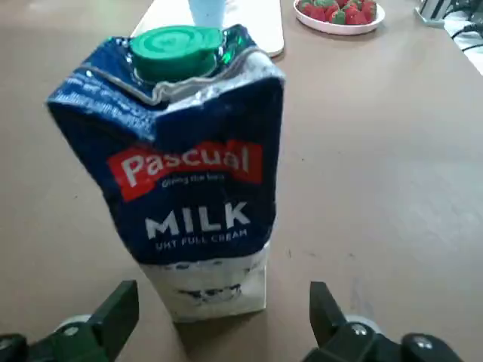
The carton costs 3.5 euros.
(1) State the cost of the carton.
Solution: 3.5 euros.
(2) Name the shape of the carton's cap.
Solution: Round.
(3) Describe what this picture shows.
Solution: A blue and white Pascual milk carton with a green cap stands on a brownish table in front of two black gripper fingers, with a bowl of strawberries in the background.
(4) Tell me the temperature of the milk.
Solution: Can't tell from the photo.
(5) you're the gripper. is the blue milk carton at (188, 173) less than 5 cm from your fingertips? Yes or no?
Solution: No.
